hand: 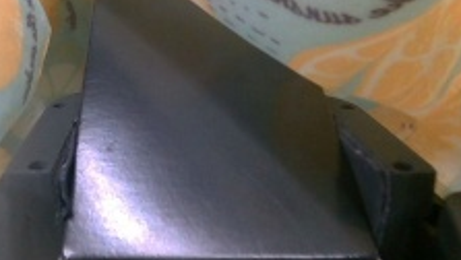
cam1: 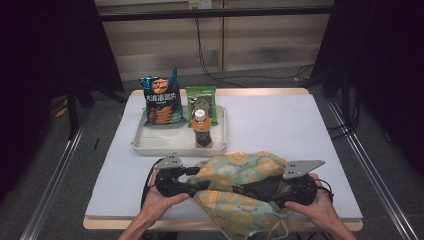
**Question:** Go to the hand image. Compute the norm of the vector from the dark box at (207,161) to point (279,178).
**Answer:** 1.3cm

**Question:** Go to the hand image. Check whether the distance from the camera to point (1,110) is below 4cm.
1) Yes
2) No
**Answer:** 2

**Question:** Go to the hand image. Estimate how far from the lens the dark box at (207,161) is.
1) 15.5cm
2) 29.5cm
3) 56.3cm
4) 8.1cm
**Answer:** 4

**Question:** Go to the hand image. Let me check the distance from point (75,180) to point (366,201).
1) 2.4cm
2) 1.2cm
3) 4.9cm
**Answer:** 3

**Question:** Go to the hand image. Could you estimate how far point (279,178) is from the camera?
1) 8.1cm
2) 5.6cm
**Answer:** 1

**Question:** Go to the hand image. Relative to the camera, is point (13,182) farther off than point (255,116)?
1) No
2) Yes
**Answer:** 1

